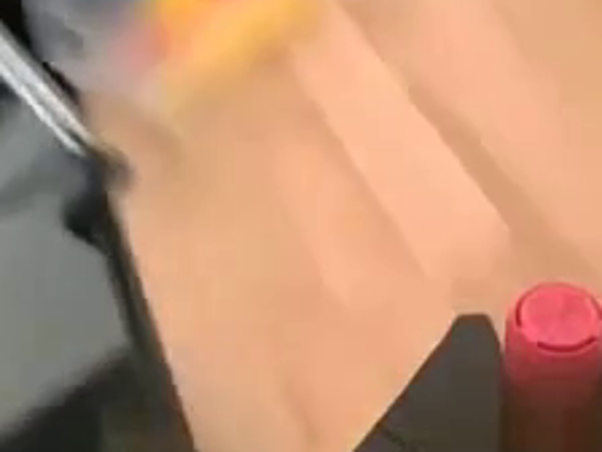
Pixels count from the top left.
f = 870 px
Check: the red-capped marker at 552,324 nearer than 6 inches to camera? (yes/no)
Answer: yes
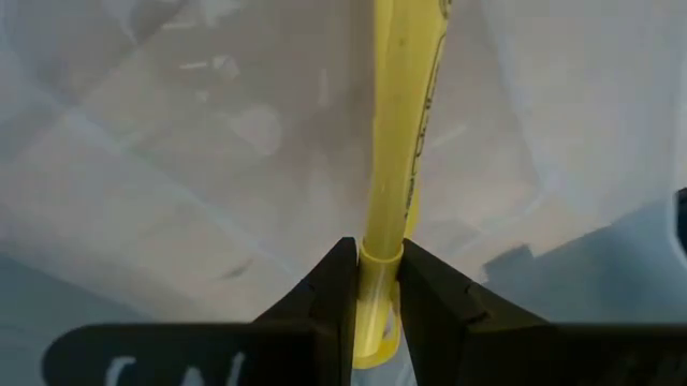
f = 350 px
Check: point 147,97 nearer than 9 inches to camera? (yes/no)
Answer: yes
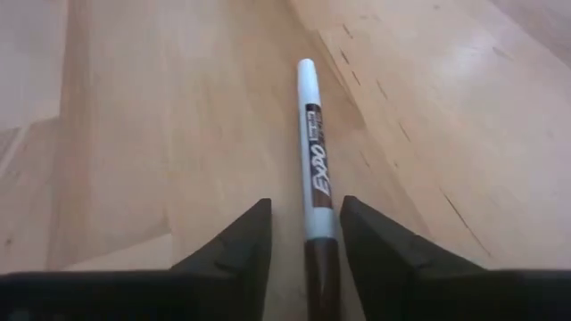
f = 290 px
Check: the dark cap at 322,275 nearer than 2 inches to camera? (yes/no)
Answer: no
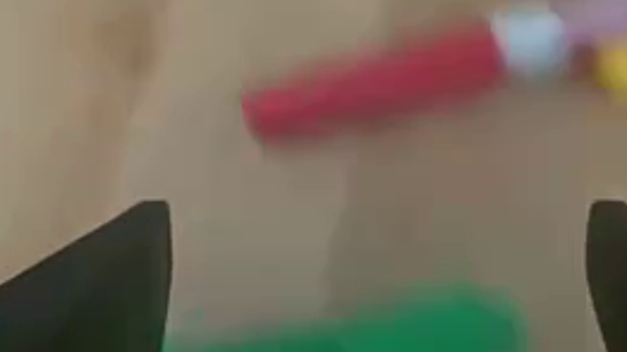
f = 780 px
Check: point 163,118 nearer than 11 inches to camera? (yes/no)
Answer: yes
